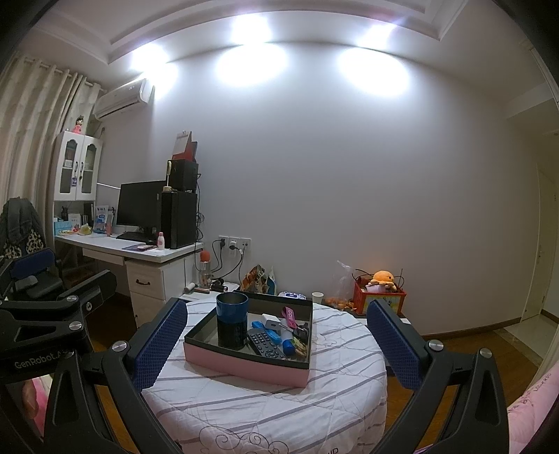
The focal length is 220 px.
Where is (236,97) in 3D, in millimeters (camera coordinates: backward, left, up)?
(-1394, 300, 1100)

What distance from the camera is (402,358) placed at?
0.075 metres

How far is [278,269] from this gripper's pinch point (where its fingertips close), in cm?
138.4

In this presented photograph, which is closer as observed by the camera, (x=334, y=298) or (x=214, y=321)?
(x=214, y=321)

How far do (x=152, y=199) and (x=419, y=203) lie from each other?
77.87 inches

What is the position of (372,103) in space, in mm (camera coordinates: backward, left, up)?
(-1267, -733, 1019)

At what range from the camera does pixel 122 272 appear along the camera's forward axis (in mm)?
1751

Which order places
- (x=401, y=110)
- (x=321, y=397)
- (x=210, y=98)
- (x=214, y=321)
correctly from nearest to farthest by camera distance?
(x=321, y=397) < (x=214, y=321) < (x=401, y=110) < (x=210, y=98)

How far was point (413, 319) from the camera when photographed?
1.398m

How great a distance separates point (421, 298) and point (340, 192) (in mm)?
1061

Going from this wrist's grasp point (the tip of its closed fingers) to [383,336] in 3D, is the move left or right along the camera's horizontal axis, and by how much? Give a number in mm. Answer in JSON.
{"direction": "right", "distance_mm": 57}

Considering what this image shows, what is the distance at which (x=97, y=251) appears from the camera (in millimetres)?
1101

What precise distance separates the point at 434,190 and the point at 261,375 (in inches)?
66.00

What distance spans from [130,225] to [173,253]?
0.662 metres

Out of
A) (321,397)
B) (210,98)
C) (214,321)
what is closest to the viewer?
(321,397)

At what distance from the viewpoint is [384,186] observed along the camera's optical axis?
52.52 inches

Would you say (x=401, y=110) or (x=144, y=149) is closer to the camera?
(x=401, y=110)

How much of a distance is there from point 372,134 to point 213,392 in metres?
1.636

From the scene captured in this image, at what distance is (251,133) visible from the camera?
1417mm

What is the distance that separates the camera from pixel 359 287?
1.348 metres

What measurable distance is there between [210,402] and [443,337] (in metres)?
2.095

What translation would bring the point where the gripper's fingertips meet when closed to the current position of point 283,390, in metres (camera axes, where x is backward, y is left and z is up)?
(-0.169, -0.012, -0.220)

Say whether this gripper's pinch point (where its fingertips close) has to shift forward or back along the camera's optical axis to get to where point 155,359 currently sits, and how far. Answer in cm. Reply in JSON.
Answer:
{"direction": "back", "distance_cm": 5.1}

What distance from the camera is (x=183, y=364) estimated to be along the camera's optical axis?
33.1 centimetres

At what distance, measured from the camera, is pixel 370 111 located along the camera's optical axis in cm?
127.8

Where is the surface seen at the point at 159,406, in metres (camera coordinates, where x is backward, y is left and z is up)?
(-0.222, 0.181, -0.262)

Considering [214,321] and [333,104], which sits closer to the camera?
[214,321]
